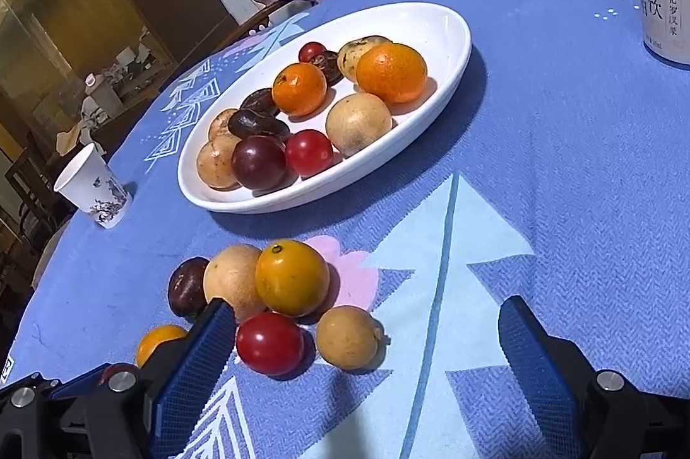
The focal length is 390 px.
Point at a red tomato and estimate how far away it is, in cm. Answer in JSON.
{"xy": [268, 340], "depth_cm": 16.3}
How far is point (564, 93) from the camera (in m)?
0.22
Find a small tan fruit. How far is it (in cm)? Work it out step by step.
Location: (348, 334)
Opposite edges: (318, 322), (376, 351)
Apparent span = √((376 − 318)² + (351 − 322)²) = 65 px
True span ≈ 2.7 cm
Depth = focal length × true span / apparent span = 390 × 2.7 / 65 = 16.2 cm
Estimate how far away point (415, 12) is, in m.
0.32
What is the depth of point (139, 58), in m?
1.40
